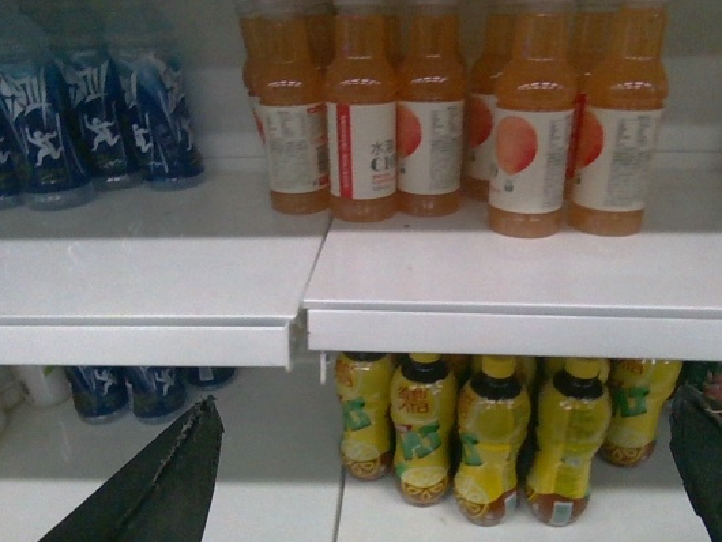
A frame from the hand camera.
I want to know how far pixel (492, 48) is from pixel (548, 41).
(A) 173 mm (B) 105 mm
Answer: (B) 105 mm
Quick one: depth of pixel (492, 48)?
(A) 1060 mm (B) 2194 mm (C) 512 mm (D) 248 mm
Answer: (C) 512 mm
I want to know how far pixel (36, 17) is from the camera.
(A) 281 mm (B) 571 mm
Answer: (B) 571 mm
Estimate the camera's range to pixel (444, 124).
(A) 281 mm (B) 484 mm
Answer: (B) 484 mm
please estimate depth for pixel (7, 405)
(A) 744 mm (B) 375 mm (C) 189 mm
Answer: (A) 744 mm
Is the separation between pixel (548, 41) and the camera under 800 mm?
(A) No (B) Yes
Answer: (B) Yes
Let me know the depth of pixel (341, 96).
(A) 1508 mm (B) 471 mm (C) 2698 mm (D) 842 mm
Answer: (B) 471 mm
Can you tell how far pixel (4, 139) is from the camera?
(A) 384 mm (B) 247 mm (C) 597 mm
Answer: (C) 597 mm
